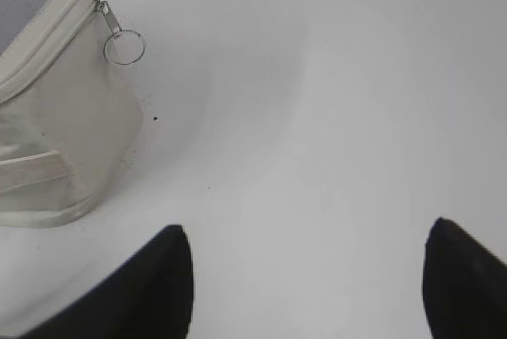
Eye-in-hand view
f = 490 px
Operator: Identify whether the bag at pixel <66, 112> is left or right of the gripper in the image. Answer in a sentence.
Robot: Measured against the claw, the bag at pixel <66, 112> lies left.
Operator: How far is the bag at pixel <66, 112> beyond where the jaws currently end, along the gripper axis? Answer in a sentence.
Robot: Looking down the gripper's axis, the fingertips are behind the bag at pixel <66, 112> by 210mm.
